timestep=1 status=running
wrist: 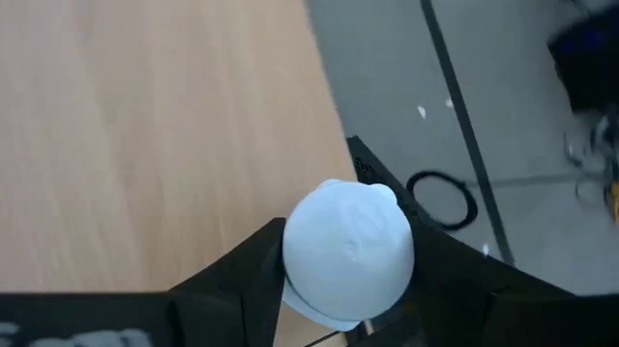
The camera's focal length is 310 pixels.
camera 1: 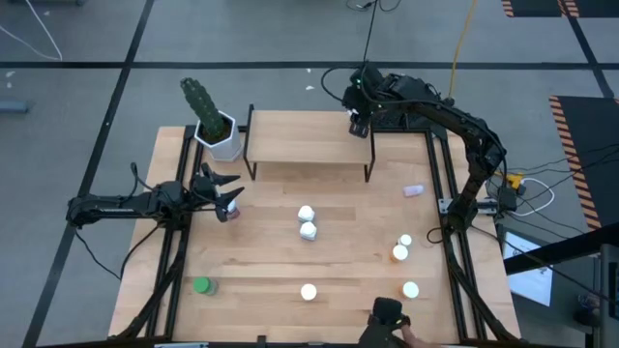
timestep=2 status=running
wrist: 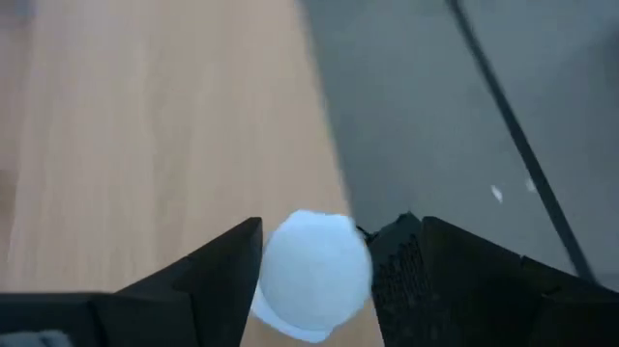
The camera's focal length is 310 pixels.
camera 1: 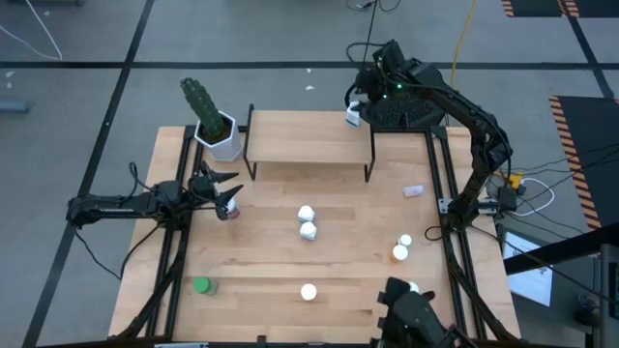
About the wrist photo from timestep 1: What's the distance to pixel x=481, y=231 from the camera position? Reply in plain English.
I'd estimate 1.33 meters.
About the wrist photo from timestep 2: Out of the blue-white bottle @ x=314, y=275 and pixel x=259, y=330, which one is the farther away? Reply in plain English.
Pixel x=259, y=330.
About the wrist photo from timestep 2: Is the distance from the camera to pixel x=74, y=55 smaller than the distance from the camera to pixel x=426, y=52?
Yep
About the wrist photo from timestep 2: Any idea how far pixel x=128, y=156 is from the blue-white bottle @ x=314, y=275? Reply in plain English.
That's roughly 0.16 meters.
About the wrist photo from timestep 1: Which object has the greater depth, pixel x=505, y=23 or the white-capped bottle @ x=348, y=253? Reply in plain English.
Probably pixel x=505, y=23.
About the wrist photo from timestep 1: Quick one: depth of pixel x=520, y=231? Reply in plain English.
Looks like 1.42 meters.
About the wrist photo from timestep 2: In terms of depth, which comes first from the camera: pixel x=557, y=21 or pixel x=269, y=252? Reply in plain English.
The nearer one is pixel x=269, y=252.
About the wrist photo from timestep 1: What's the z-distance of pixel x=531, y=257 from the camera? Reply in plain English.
Its depth is about 1.42 meters.
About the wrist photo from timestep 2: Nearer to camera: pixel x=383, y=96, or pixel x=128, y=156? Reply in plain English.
Pixel x=128, y=156 is nearer.
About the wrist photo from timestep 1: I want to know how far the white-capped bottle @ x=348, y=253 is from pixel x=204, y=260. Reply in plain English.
Best guess: 0.10 meters.
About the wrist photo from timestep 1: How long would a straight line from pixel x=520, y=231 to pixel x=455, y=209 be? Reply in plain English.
0.39 meters or so.
